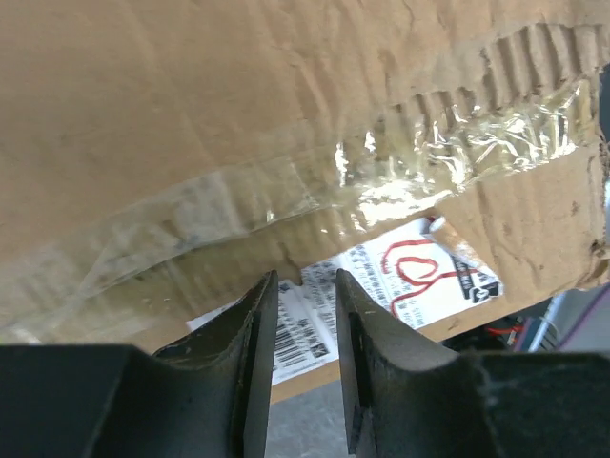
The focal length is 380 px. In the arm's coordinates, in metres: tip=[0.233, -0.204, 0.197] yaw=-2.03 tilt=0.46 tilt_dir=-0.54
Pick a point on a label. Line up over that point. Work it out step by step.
Label: pixel (410, 276)
Going straight down, the gripper lands at: (306, 277)
Gap right in the picture ≈ 0.043 m
Gap up in the picture ≈ -0.002 m
Picture right, in the arm's axes = (cos(yaw), sin(yaw)) = (cos(-2.03), sin(-2.03)) = (-0.443, -0.896)
Picture up, in the arm's axes = (-sin(yaw), cos(yaw)) = (0.896, -0.443)
Move = gap right * picture right + gap up * picture up = 0.043 * (-0.443, -0.896) + (-0.002) * (0.896, -0.443) = (-0.021, -0.038) m
Target = tip + move = (0.233, -0.204) + (-0.021, -0.038) = (0.212, -0.242) m
Length of the move = sqrt((-0.021)^2 + (-0.038)^2) = 0.043 m
Already lined up (within 0.02 m)? 0.043 >= 0.02, so no
